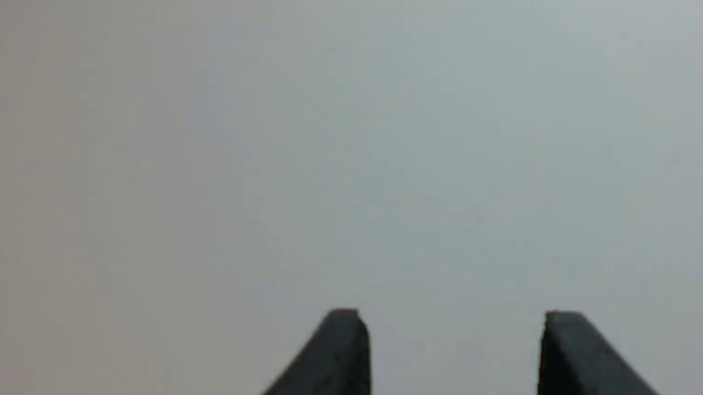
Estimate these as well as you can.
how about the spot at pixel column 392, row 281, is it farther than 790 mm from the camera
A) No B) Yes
A)
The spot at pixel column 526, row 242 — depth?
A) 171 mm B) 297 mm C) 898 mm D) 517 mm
D)
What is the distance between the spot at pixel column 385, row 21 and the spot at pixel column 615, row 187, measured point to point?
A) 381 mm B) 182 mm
B)
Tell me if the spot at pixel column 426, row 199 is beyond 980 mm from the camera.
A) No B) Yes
A)
